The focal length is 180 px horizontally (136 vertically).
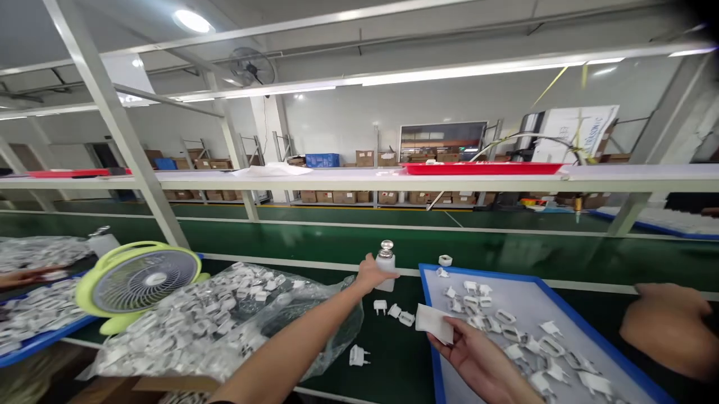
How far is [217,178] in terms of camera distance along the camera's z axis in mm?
651

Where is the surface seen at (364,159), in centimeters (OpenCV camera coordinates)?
(13.8, -99.9, 319.2)

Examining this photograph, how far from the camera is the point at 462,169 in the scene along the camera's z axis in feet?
1.741

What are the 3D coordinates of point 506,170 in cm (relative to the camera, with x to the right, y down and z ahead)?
(43.0, -11.3, 50.3)

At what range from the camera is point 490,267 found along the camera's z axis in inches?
71.54

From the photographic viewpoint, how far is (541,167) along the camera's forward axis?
47.9cm

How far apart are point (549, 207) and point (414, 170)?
1.704 metres

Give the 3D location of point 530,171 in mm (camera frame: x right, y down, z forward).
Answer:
(481, -109, 486)

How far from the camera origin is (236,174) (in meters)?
0.643

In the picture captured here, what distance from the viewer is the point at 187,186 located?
67.5cm

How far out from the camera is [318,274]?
0.857 metres

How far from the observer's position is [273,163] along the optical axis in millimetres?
661

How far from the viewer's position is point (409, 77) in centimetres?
104.2
